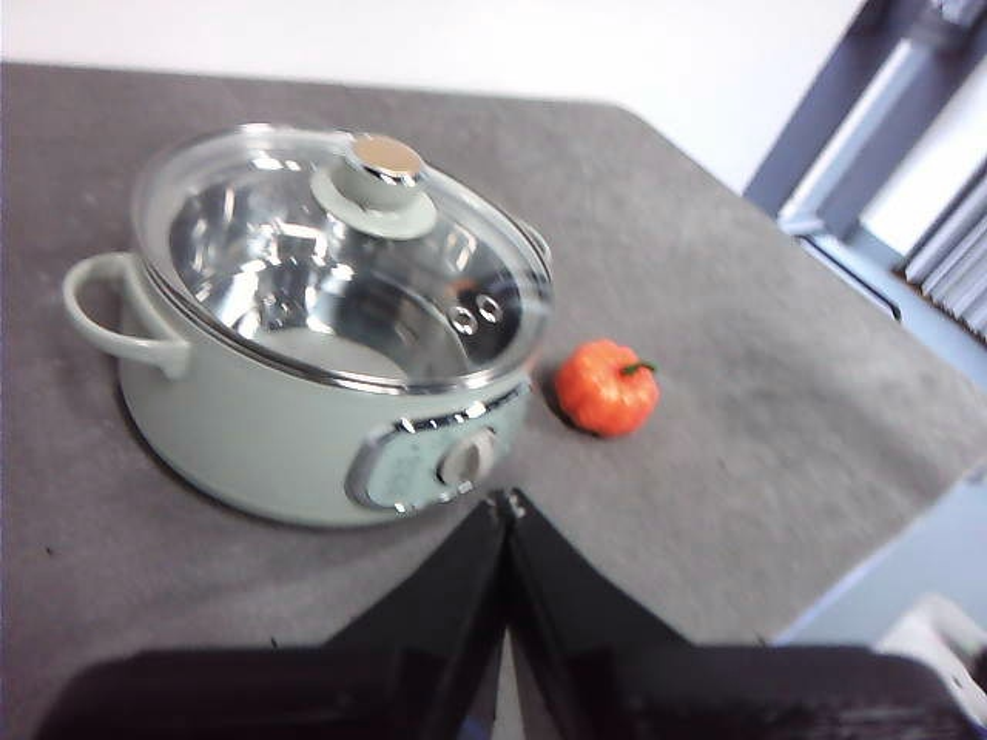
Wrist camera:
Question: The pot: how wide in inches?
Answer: 9.2 in

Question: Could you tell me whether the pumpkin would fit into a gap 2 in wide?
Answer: Nope

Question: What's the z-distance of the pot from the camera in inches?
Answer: 13.3 in

